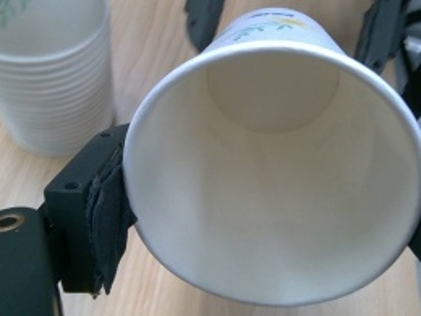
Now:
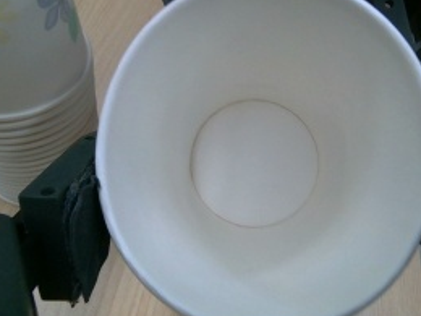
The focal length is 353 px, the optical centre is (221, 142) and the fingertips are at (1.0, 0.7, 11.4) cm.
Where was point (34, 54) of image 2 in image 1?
out of view
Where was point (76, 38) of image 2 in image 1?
out of view
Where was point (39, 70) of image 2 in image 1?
[68, 15]
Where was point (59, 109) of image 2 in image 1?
[82, 53]
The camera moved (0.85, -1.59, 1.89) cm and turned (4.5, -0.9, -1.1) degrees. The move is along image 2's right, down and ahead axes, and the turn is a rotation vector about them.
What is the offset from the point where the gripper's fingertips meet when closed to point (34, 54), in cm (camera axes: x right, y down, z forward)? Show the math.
In image 1: out of view, so can't triangulate
Depth ≈ 13.0 cm
Right of the camera = (x − centre x) × depth / focal length = (34 − 221) × 13.0 / 353 = -6.9 cm
Down from the camera = (y − centre y) × depth / focal length = (54 − 142) × 13.0 / 353 = -3.2 cm
Offset = (right, down, depth) − fingertips = (-6.9, -3.2, 13.0) − (1.0, 0.7, 11.4) = (-7.9, -3.9, 1.6) cm
Is that point where the fingertips would close? no
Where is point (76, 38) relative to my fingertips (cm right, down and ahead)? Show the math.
In image 1: out of view, so can't triangulate
Depth ≈ 14.9 cm
Right of the camera = (x − centre x) × depth / focal length = (76 − 221) × 14.9 / 353 = -6.1 cm
Down from the camera = (y − centre y) × depth / focal length = (38 − 142) × 14.9 / 353 = -4.4 cm
Offset = (right, down, depth) − fingertips = (-6.1, -4.4, 14.9) − (1.0, 0.7, 11.4) = (-7.1, -5.1, 3.5) cm
Is that point where the fingertips would close? no
